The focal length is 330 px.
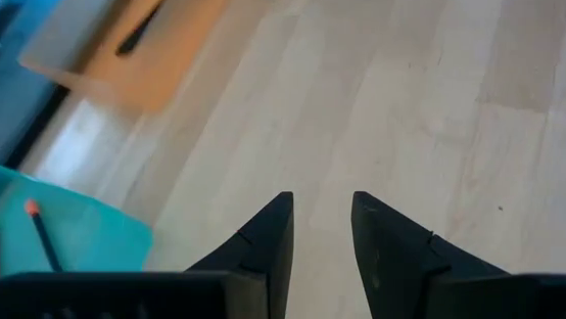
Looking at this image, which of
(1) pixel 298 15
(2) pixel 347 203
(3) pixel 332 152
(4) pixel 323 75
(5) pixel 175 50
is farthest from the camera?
(5) pixel 175 50

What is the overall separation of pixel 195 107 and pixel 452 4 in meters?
0.273

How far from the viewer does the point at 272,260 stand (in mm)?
69

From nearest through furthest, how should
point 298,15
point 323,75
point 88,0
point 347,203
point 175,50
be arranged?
point 347,203
point 323,75
point 298,15
point 175,50
point 88,0

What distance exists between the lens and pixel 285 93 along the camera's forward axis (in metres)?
0.324

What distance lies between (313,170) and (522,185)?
152 mm

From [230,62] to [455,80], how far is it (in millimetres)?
228

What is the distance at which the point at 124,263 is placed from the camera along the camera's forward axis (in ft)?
0.945

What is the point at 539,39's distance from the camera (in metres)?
0.258

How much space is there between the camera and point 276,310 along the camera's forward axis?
80 mm

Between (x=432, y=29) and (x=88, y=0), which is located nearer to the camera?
(x=432, y=29)

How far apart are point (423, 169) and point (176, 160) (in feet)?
0.763

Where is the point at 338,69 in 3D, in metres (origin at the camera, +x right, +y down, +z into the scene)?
(0.053, -0.086, 0.314)

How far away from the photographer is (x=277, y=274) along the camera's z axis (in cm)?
7.7

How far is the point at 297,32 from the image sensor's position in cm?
35.2

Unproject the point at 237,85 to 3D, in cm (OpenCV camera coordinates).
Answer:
(-4.8, -7.8, 35.0)

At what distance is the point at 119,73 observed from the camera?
427mm

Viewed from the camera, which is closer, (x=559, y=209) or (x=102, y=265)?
(x=559, y=209)

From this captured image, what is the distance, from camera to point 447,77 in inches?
10.71

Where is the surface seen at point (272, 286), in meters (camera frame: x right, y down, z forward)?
(-0.002, 0.027, 0.072)

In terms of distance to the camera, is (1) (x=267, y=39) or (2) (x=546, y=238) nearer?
(2) (x=546, y=238)

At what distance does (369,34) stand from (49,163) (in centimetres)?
39.6

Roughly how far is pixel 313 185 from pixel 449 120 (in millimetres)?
120
